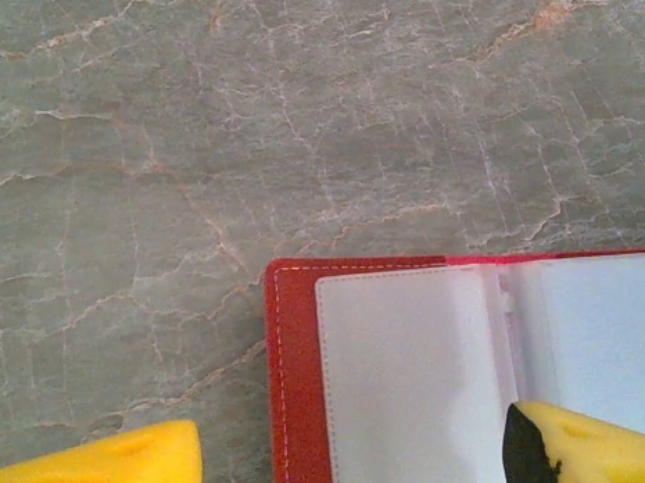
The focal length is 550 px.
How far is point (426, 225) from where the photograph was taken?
0.604 ft

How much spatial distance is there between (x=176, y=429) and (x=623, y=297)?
150 mm

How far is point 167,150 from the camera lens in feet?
0.596

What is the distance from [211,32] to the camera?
189 millimetres

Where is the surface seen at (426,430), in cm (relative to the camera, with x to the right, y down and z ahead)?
(3.0, 5.5, 15.7)

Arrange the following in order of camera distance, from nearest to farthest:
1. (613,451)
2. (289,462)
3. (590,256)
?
(613,451) < (289,462) < (590,256)

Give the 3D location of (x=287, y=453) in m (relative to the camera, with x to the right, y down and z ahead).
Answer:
(-0.010, 0.059, 0.155)

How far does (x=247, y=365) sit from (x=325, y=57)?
108mm

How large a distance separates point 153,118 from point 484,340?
129mm

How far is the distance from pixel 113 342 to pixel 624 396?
16.1cm

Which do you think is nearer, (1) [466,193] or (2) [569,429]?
(2) [569,429]

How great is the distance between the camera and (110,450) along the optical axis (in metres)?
0.079

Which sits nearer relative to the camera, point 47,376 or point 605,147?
point 47,376

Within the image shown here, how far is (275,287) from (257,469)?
5.6 cm

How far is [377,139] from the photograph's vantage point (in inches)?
7.38

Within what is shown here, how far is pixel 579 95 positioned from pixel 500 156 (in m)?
0.040

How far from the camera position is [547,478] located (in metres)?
0.074

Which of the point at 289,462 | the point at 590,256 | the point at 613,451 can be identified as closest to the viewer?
the point at 613,451

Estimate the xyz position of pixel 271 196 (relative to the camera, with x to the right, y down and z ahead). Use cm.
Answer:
(-1.7, -1.5, 18.2)

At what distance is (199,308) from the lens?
17.4 cm

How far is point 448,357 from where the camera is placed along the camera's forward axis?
162 millimetres

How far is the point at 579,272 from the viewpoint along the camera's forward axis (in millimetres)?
173
